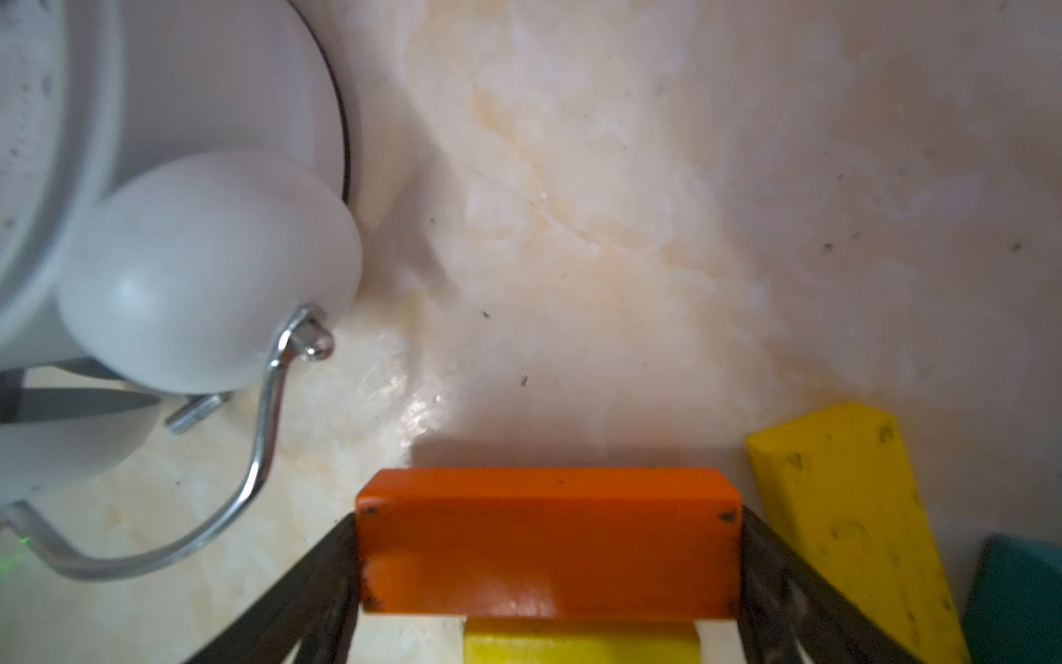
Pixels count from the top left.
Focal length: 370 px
3D distance between the white clock at (202, 258) and the orange bar at (546, 552): 8.4 cm
the orange bar at (546, 552) length estimate: 8.7 cm
depth reading for the orange bar at (546, 552): 8.5 cm
the yellow bar at (844, 518) camera range: 8.7 cm
